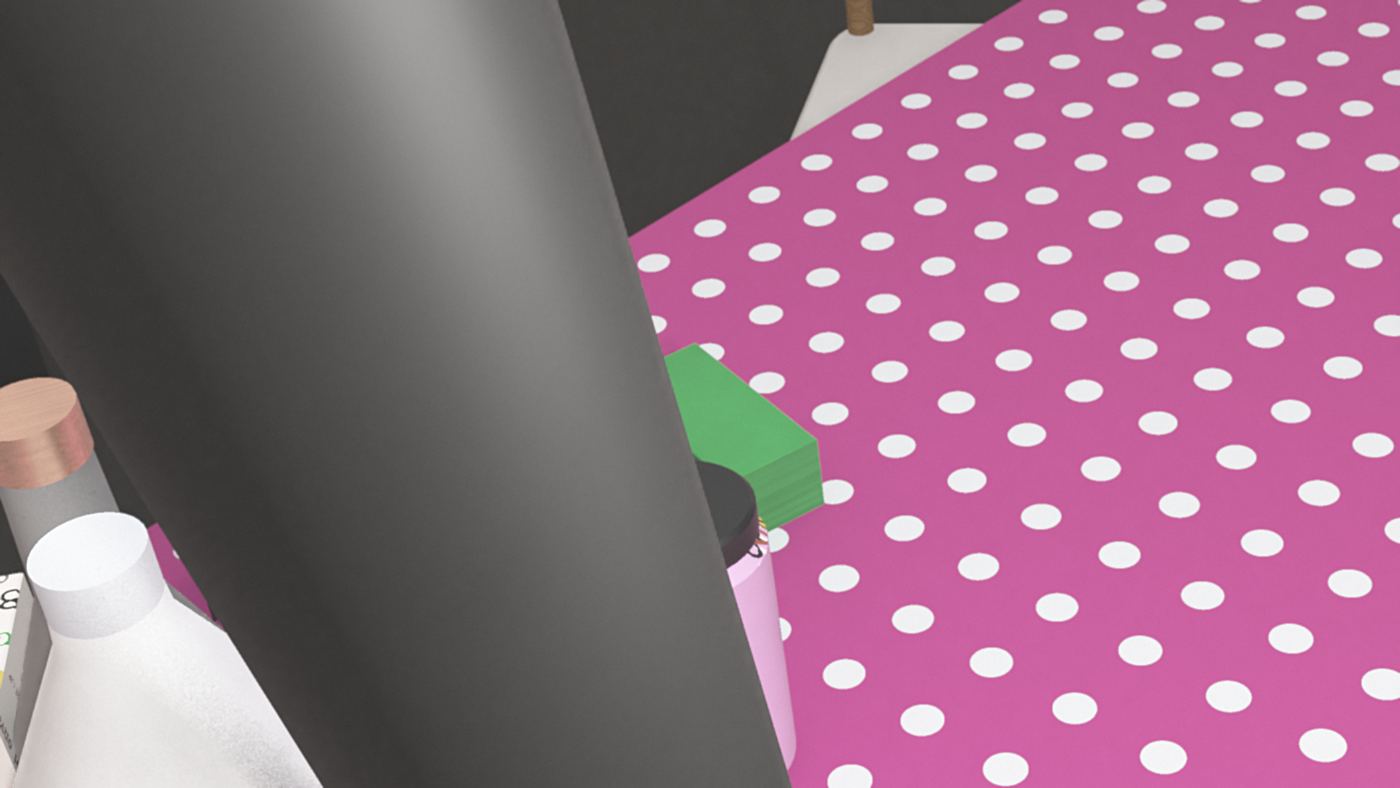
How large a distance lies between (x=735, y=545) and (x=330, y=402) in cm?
56.6

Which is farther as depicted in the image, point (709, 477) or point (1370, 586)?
point (1370, 586)

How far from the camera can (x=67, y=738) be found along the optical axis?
54.9cm

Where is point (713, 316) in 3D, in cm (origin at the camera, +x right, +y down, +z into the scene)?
(0.7, -4.1, 115.6)

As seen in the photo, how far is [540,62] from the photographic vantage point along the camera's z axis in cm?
23.5

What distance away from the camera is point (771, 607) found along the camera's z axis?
829 millimetres

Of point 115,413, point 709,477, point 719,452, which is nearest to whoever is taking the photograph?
point 115,413

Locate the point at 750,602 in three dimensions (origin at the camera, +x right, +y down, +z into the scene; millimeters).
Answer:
(19, 78, 812)

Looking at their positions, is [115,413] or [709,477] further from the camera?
[709,477]

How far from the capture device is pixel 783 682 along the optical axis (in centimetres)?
85.3

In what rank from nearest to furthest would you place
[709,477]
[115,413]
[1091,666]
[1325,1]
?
1. [115,413]
2. [709,477]
3. [1091,666]
4. [1325,1]

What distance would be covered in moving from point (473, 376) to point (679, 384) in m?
0.799

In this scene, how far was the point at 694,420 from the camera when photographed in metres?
1.017

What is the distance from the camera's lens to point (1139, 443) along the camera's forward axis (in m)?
1.024

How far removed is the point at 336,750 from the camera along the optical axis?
0.300 m

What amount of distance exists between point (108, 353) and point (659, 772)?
115 mm

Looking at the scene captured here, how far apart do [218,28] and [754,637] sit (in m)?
0.639

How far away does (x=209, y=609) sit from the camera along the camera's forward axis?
996mm

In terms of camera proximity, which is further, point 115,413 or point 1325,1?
point 1325,1

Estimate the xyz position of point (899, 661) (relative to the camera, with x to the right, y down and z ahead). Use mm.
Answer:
(85, 113, 924)

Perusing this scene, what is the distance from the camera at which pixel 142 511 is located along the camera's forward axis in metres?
2.583

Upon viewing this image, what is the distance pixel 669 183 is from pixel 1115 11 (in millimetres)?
1703

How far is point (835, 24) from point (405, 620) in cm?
319.3
